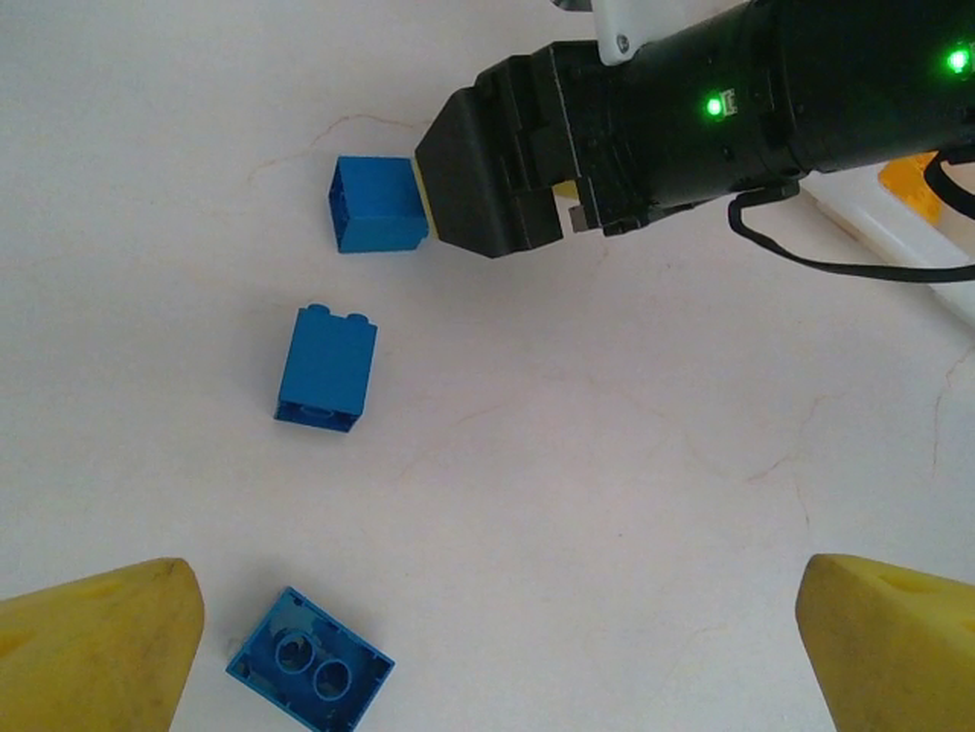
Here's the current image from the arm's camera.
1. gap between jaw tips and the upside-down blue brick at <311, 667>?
5.8 inches.
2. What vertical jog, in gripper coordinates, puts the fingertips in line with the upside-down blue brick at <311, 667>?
Down by 4.4 inches.
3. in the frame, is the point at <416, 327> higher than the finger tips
Yes.
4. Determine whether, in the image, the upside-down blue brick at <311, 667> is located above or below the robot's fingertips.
Below.
